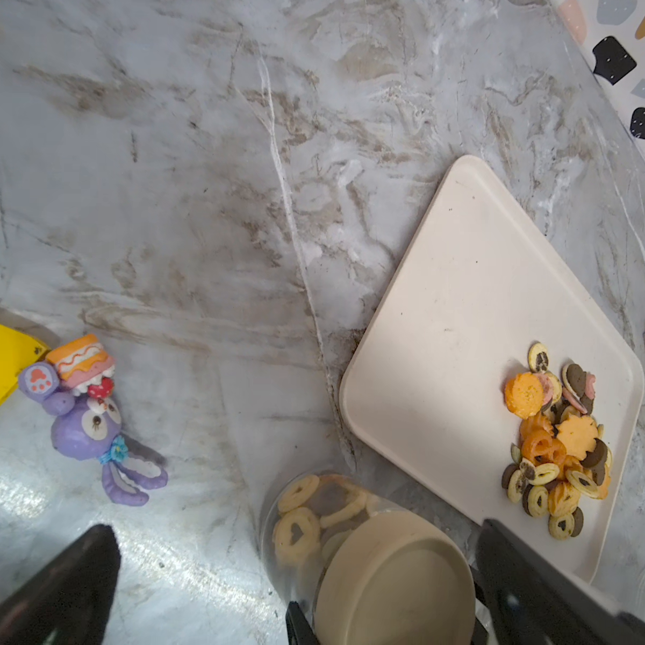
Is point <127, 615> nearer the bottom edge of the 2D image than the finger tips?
Yes.
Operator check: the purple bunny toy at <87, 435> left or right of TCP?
Left.
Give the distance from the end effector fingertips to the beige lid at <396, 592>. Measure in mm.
Roughly 98 millimeters.
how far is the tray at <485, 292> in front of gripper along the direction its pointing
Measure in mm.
Roughly 260 millimeters.
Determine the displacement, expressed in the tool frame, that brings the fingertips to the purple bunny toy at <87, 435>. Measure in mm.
105 millimeters to the left, 35 millimeters down, 78 millimeters forward.
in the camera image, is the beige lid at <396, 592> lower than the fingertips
Yes.
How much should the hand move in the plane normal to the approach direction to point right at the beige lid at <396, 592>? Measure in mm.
44 millimeters to the right, 81 millimeters down.
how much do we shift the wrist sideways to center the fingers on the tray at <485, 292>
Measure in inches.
7 inches to the right.
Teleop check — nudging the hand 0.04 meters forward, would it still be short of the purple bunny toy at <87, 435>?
Yes.
